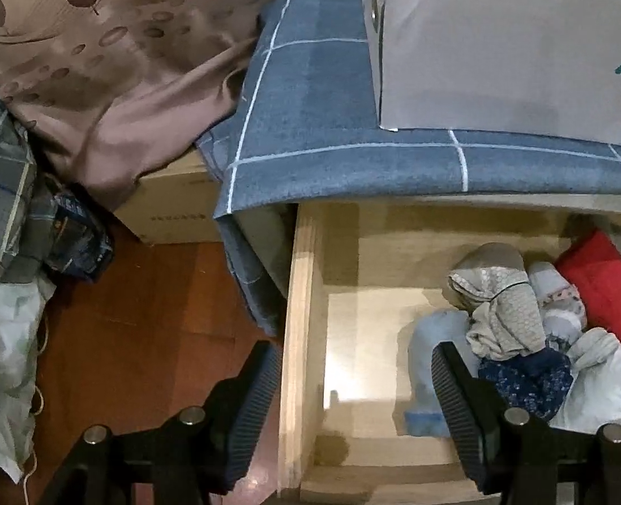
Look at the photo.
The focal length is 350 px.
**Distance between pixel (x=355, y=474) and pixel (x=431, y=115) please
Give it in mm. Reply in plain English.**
A straight line from pixel (x=355, y=474) to pixel (x=431, y=115) would be 246 mm long.

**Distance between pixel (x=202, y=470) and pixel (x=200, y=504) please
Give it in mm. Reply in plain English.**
A straight line from pixel (x=202, y=470) to pixel (x=200, y=504) would be 14 mm long.

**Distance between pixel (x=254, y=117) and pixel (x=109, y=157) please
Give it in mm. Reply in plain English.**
A straight line from pixel (x=254, y=117) to pixel (x=109, y=157) would be 451 mm long.

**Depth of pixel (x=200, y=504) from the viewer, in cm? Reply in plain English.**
Looking through the camera, pixel (x=200, y=504) is about 5.1 cm away.

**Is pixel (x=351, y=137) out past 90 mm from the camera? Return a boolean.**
true

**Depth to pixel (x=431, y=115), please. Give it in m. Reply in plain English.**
The camera sees pixel (x=431, y=115) at a depth of 0.186 m.

